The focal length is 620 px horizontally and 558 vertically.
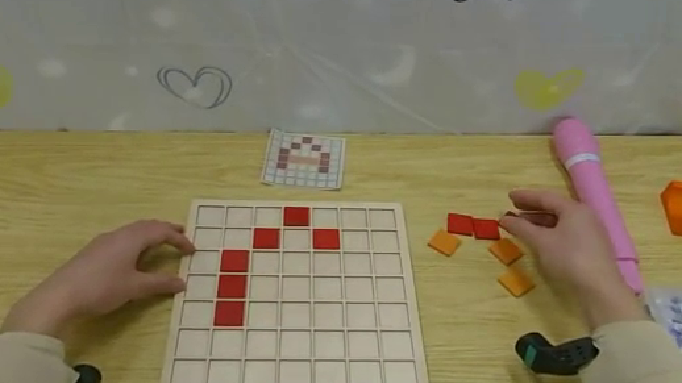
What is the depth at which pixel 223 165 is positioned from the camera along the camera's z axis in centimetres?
69.6

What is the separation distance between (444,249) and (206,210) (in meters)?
0.246

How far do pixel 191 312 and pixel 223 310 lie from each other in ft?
0.093

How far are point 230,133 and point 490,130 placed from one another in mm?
308

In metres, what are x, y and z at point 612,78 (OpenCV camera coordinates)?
(0.303, -0.142, 0.701)

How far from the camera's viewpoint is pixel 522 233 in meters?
0.604

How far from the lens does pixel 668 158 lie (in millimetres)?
748

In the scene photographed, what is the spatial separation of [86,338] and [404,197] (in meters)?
0.343

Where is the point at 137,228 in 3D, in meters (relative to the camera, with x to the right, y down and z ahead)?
(-0.181, 0.035, 0.554)

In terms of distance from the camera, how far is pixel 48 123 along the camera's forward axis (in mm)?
695

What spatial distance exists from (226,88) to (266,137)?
3.42 inches

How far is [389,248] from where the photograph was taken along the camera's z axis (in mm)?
628

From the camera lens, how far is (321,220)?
2.111 feet

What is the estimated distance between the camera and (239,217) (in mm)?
641

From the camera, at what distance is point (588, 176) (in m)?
0.673

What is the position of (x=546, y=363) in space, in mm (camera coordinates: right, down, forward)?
(162, 150, 520)

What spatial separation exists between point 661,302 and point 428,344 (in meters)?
0.213

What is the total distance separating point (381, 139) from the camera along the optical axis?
2.414 feet

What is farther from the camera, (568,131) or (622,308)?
(568,131)
